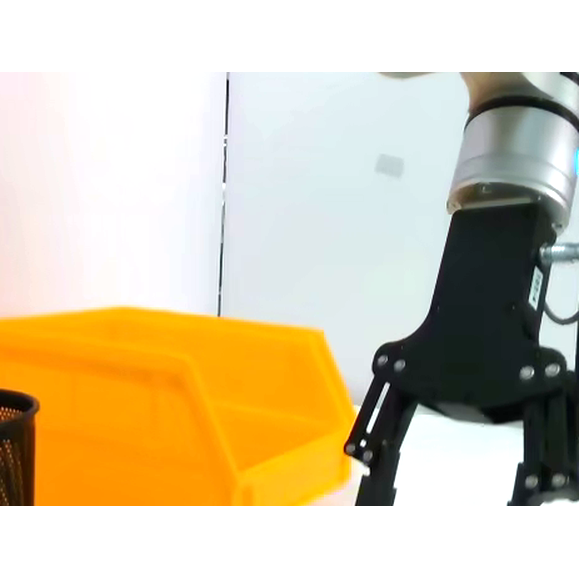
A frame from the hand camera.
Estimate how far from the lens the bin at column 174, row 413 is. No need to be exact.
16 inches
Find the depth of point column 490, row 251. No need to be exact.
14 inches
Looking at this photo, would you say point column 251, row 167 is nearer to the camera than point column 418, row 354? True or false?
false
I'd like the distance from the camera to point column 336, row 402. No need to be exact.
20 inches
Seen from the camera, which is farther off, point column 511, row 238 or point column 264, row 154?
point column 264, row 154
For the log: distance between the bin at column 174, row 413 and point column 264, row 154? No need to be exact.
20 inches
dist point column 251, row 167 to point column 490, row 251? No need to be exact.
22 inches
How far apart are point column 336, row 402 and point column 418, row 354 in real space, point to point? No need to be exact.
7 inches
